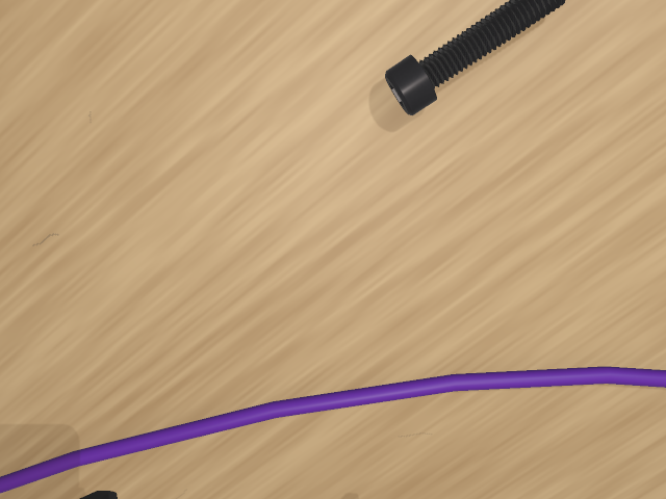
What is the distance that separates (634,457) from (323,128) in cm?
16.5

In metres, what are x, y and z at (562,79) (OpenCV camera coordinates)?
(0.071, -0.053, 0.165)

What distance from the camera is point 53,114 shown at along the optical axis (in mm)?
172

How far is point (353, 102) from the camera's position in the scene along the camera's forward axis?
0.168 metres

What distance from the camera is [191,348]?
0.190 m

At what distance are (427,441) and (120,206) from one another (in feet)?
0.453

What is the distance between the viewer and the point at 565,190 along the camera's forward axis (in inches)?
6.80

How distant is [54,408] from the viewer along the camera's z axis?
0.198 meters

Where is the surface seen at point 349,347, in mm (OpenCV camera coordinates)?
(6, 35, 188)

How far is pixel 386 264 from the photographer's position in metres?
0.181

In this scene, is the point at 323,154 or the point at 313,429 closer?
the point at 323,154

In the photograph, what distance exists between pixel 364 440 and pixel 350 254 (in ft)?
0.235

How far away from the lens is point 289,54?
165mm

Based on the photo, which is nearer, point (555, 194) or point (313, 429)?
point (555, 194)

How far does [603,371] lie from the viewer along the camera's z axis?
0.182 metres

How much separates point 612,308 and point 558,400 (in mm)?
38
